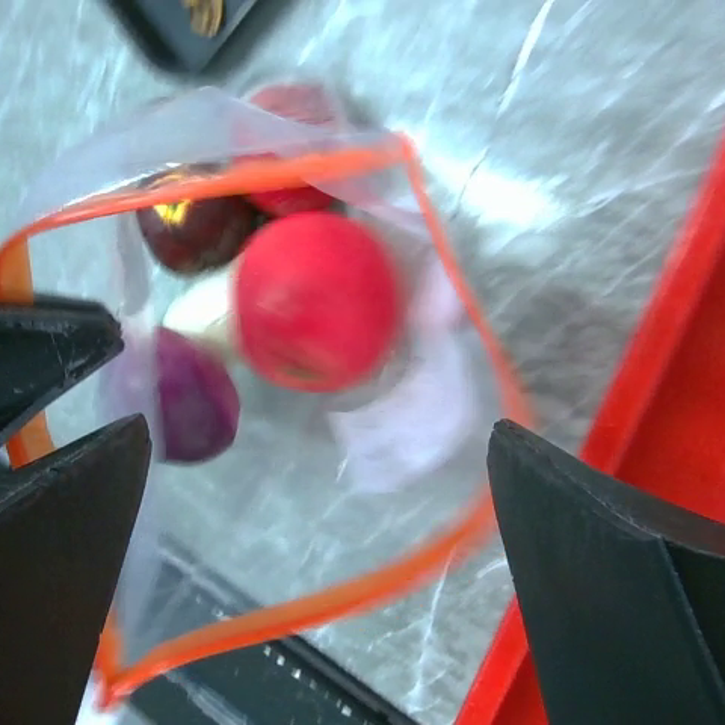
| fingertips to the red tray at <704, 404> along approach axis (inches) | 3.1 |
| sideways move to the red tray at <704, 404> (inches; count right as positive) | +6.9 |
